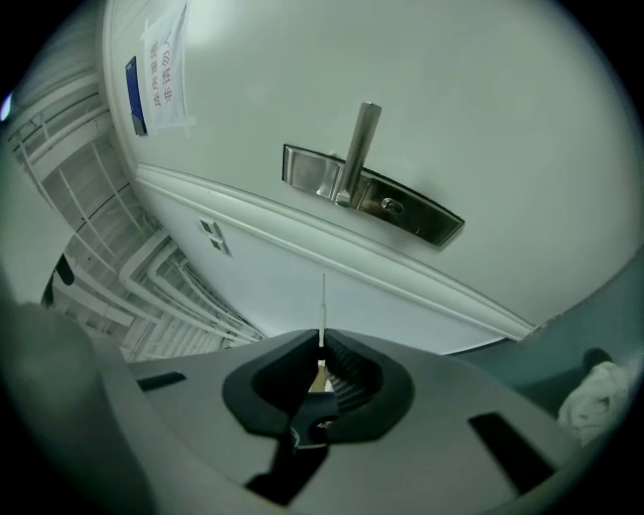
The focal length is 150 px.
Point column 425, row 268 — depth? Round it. ~0.31 m
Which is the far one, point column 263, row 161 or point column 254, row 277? Point column 254, row 277
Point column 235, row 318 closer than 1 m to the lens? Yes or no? No
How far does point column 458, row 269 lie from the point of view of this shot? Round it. ~0.27 m
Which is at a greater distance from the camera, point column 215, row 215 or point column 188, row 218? Point column 188, row 218
